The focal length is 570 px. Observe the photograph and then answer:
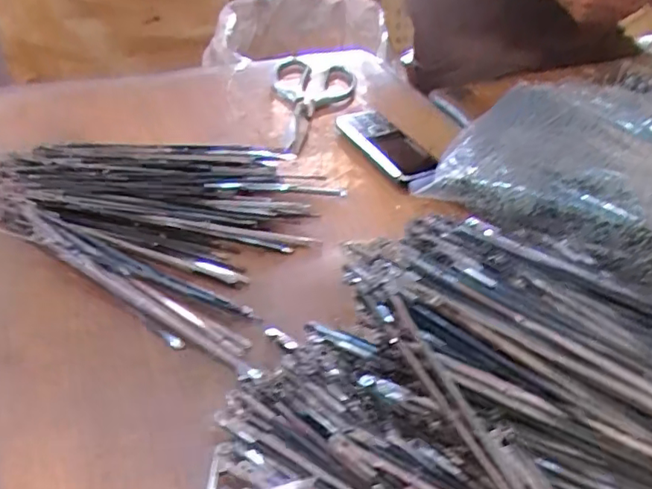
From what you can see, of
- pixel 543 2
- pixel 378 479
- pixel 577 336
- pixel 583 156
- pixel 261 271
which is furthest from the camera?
pixel 543 2

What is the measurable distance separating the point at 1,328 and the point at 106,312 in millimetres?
64

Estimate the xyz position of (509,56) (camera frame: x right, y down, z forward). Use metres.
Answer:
(0.273, -0.281, 0.835)

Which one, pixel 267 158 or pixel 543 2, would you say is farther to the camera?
pixel 543 2

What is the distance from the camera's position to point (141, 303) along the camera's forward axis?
391 millimetres

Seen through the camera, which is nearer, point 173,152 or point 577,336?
point 577,336

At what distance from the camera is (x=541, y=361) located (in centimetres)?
30.8

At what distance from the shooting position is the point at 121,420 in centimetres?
33.4

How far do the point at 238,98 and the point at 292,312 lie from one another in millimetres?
348

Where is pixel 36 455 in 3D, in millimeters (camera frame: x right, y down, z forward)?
(-157, 115, 315)

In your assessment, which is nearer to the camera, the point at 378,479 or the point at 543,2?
the point at 378,479

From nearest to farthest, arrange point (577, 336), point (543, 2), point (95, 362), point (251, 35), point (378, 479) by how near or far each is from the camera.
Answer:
point (378, 479), point (577, 336), point (95, 362), point (543, 2), point (251, 35)

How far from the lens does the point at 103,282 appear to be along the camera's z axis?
39.9cm

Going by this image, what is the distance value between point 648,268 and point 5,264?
47.9 cm

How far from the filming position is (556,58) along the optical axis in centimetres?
87.9

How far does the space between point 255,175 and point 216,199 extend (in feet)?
0.153

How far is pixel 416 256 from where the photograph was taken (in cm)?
34.7

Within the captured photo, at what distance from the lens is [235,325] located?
38.7 cm

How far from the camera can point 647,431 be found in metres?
0.288

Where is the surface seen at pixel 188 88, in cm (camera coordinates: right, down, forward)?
(-15.5, -17.6, 64.6)

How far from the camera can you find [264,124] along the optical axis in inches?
23.77

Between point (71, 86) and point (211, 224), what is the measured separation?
0.873 feet

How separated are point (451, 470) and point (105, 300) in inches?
9.95
